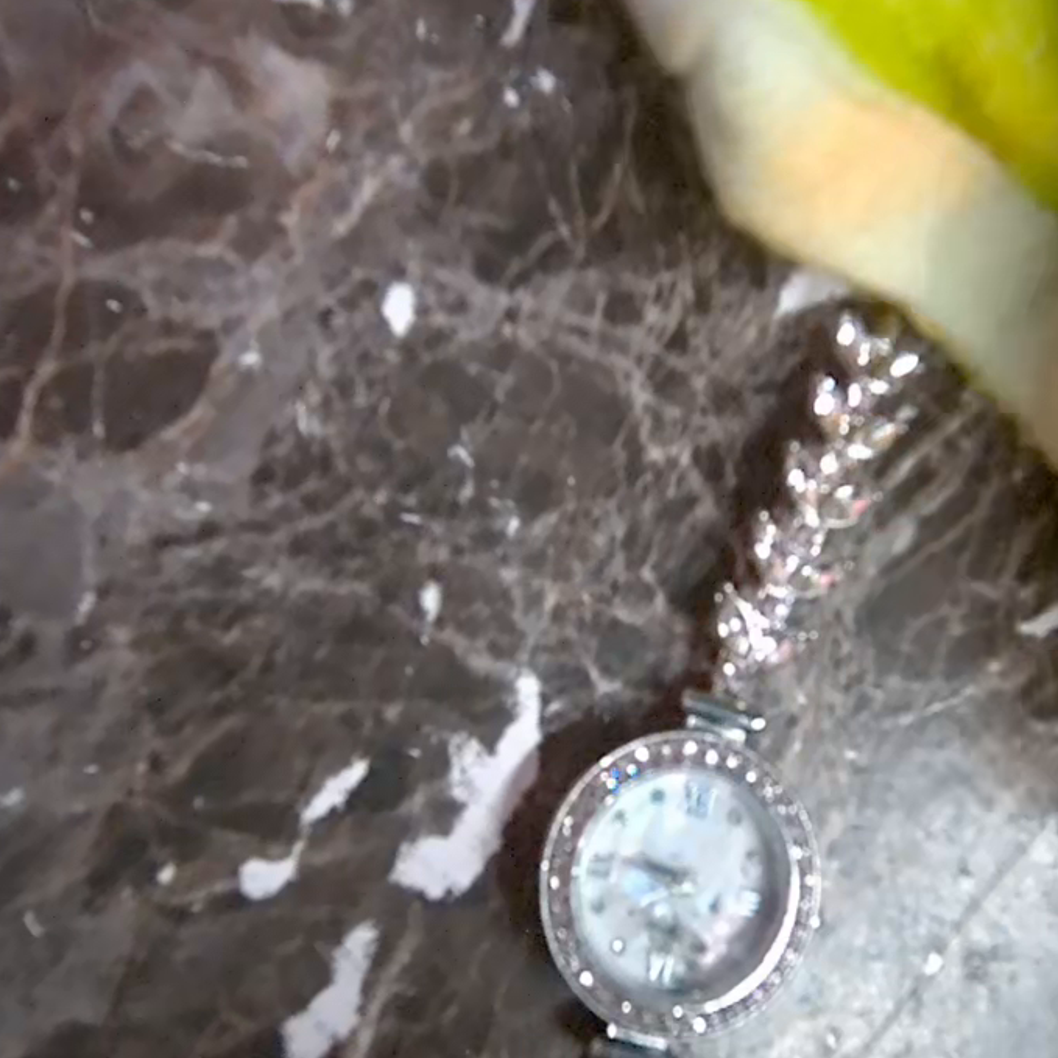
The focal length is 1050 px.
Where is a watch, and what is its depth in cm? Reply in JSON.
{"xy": [681, 881], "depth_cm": 9.9}
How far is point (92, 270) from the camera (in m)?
0.093
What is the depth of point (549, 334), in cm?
10.0
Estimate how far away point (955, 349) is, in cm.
10.2
